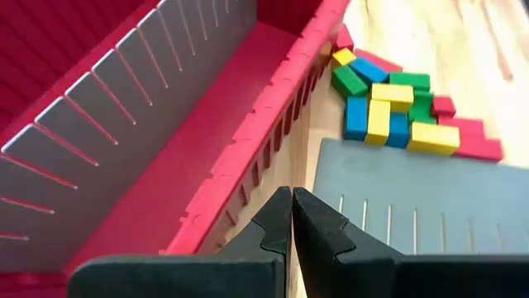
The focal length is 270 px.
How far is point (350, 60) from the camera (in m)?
0.439
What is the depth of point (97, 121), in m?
0.276
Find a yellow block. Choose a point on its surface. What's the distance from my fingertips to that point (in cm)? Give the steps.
Where the fingertips would meet: pixel (291, 198), depth ~ 11.0 cm
Yellow block: pixel (434, 139), depth ~ 36.7 cm
Ahead = object depth - fingertip depth = 36.7 - 11.0 = 25.7 cm
Right of the fingertips ~ 22.1 cm
Down from the fingertips ~ -3.6 cm
Distance = sqrt(ahead**2 + right**2 + down**2) = sqrt(25.7**2 + 22.1**2 + (-3.6)**2) = 34.1 cm
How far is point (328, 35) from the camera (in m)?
0.270
